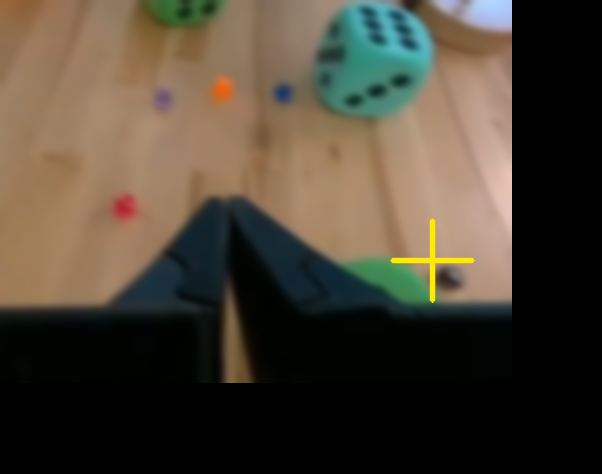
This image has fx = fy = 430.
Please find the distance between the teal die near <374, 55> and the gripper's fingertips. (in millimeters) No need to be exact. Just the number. 308
